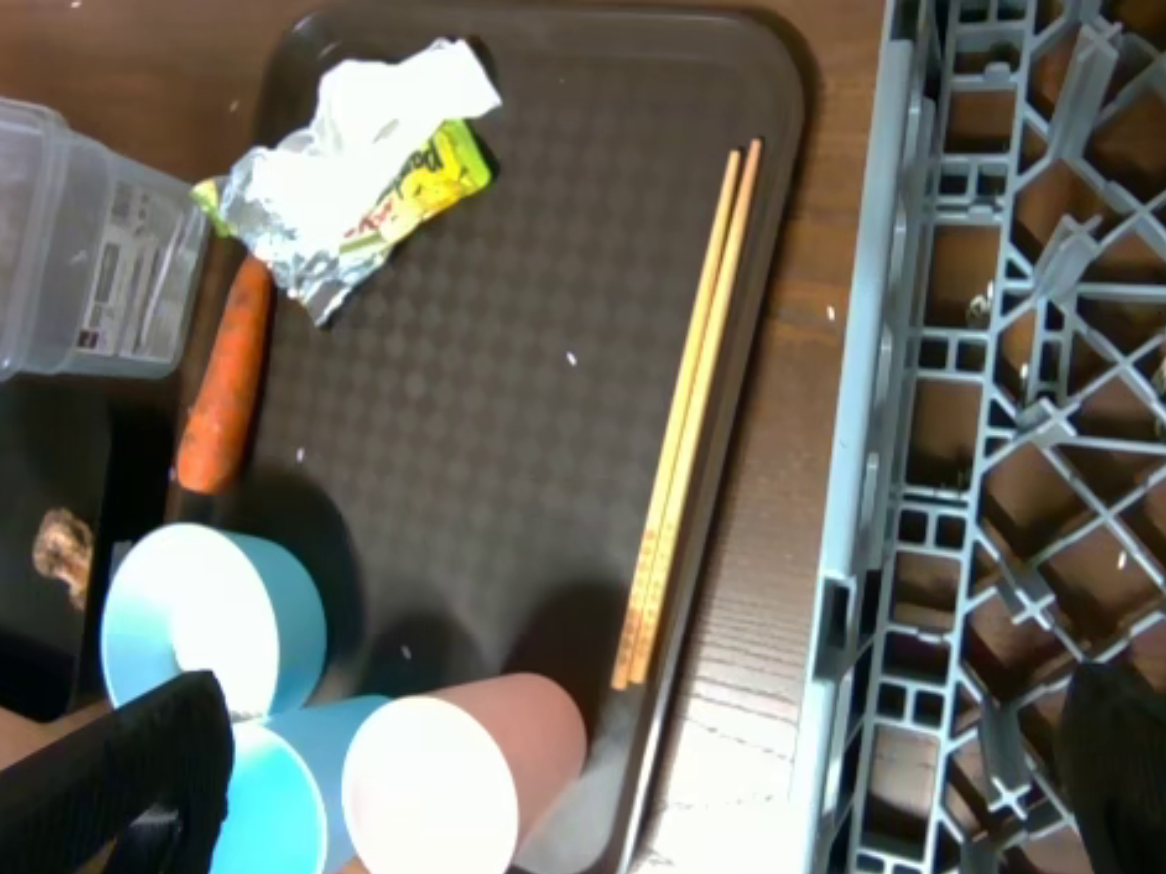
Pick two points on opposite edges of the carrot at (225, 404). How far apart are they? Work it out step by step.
Actual span ≈ 12.3 cm
Opposite edges: (198, 490), (268, 271)
Span in the image = √((268 - 198)² + (490 - 271)²) = 230 px
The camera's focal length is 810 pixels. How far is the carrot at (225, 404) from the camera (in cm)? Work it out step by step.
Distance from the camera = focal length · actual span / span in the image = 810 · 12.3 / 230 = 43.3 cm
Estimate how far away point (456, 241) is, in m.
0.399
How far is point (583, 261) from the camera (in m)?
0.374
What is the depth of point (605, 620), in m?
0.363
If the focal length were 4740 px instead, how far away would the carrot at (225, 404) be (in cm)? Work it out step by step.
Distance from the camera = focal length · actual span / span in the image = 4740 · 12.3 / 230 = 253.5 cm
